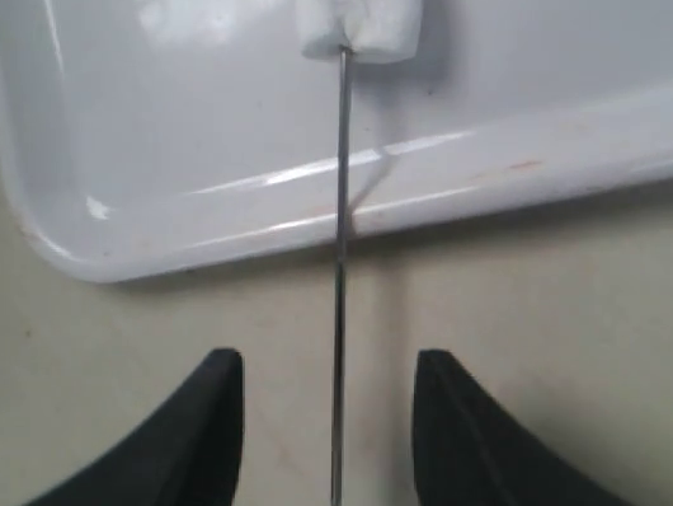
what is distance of the tray @ [45, 140] to the camera
(Unit: mm) Format: JSON
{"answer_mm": 178}
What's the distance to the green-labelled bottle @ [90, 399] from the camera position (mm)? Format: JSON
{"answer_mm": null}
